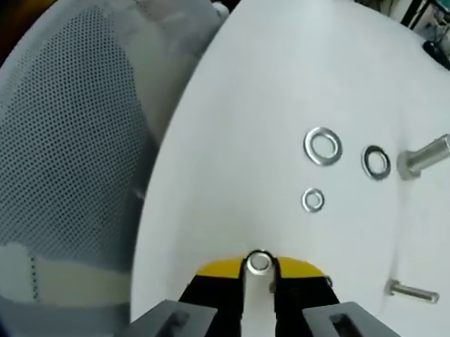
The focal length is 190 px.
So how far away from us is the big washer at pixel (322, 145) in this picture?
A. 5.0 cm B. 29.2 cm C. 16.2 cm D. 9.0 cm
C
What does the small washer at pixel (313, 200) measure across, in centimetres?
1.9 cm.
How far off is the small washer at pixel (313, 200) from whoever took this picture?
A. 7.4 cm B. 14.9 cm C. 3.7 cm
B
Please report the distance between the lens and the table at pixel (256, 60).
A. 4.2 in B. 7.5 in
B
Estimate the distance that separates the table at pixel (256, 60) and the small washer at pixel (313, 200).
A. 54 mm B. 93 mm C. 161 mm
C
